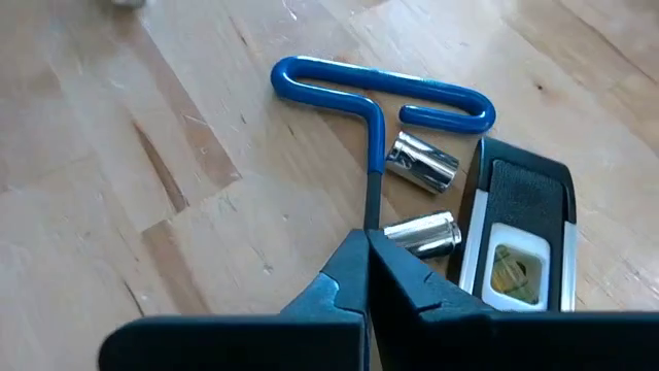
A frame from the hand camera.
camera depth of point x=474, y=73:
174 mm
distance from point x=282, y=245 to point x=128, y=245:
56 mm
viewer distance to point x=295, y=114:
151 mm
straight-line distance point x=406, y=240 to point x=180, y=132:
103 mm
range to point x=180, y=132:
141 mm
camera proximity point x=128, y=245 vs point x=412, y=189:
point x=128, y=245
